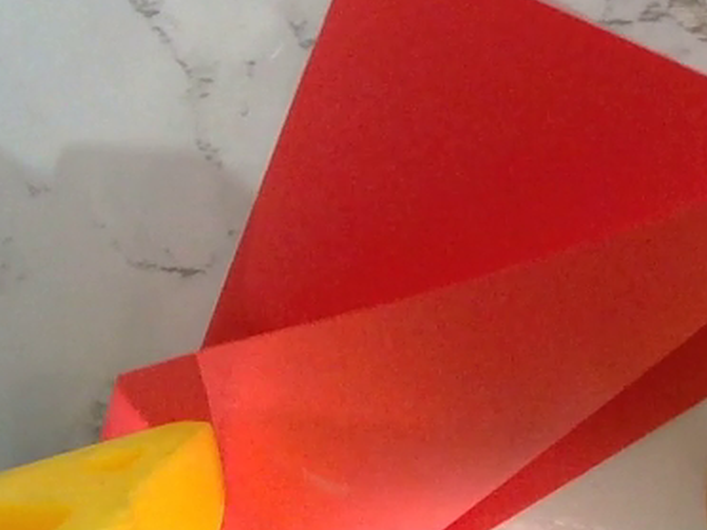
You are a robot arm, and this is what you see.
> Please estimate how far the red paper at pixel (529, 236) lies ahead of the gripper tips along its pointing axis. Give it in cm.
1.7
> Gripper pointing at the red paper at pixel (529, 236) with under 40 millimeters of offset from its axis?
yep
